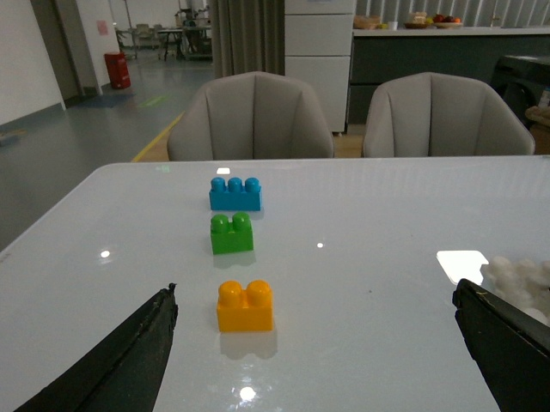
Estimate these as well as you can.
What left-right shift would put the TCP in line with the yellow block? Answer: 1.7 inches left.
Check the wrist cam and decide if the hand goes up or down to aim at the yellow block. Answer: Down.
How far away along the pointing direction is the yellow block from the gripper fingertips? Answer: 7.9 inches.
